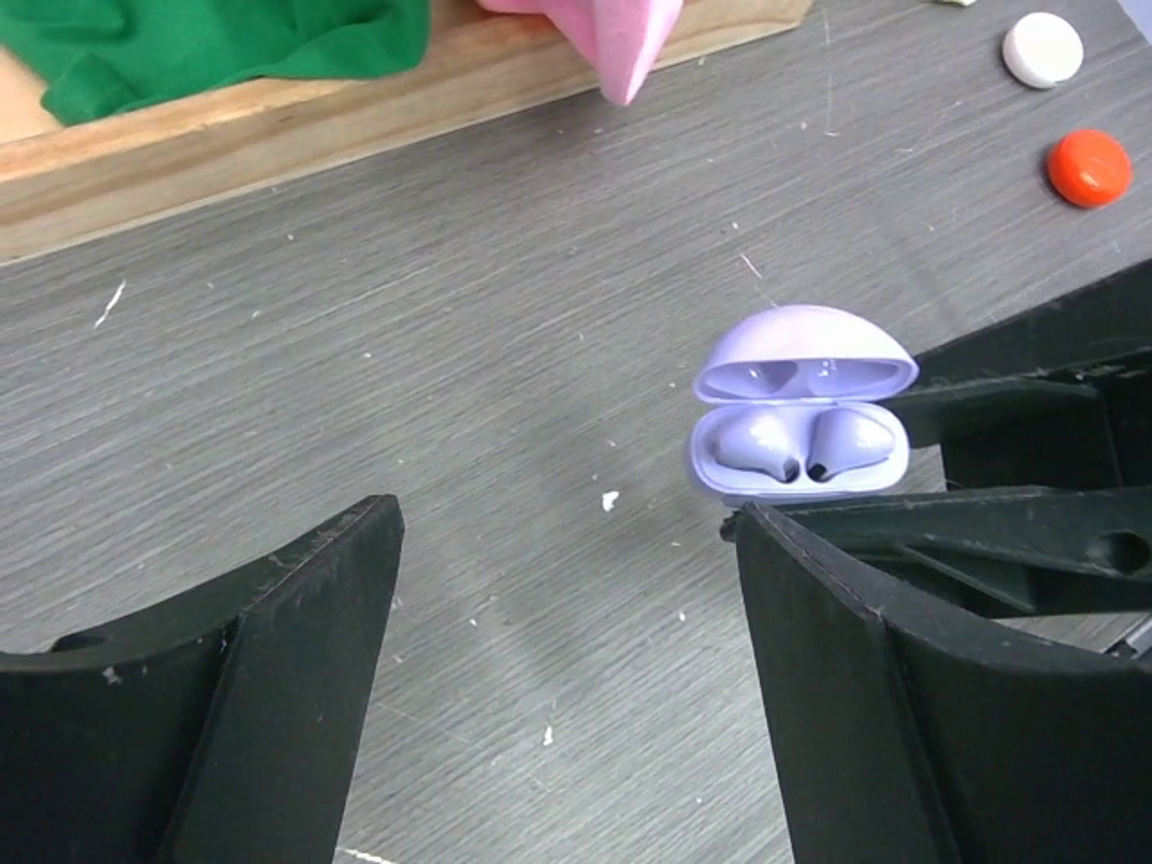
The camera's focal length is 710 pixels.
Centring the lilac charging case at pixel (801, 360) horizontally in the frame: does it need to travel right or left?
left

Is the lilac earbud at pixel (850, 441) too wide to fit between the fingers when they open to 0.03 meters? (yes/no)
no

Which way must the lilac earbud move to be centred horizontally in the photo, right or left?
left

